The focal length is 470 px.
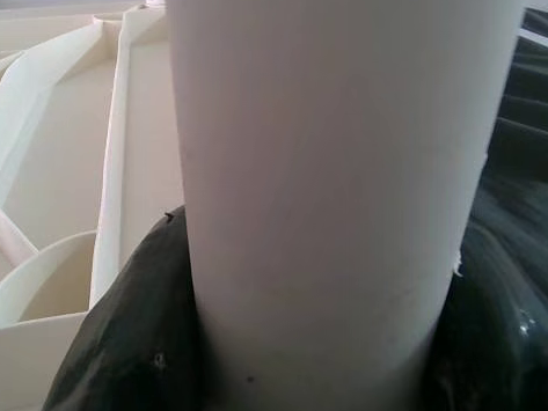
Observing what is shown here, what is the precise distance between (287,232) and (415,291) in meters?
0.02

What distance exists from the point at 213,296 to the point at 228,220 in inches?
0.47

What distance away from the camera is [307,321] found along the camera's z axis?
0.06 metres

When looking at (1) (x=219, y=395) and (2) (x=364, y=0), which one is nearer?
(2) (x=364, y=0)

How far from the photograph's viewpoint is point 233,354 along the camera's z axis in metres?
0.06

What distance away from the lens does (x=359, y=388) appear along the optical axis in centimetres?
6.3

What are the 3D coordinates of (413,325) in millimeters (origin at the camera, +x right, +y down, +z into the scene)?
(18, 15, 61)

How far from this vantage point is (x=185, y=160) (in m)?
0.06

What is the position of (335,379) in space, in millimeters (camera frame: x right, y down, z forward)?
(8, 22, 62)

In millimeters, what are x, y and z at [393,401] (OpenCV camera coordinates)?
(16, 26, 66)

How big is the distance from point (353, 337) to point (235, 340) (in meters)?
0.01

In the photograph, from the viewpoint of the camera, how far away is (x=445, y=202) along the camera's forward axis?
0.181 feet

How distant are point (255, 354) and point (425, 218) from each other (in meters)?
0.03

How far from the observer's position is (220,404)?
70 millimetres

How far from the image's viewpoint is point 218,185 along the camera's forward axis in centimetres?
5.5

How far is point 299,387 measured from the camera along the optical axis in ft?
0.20

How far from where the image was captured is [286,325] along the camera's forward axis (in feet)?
0.19

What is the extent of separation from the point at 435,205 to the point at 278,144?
2.0 cm
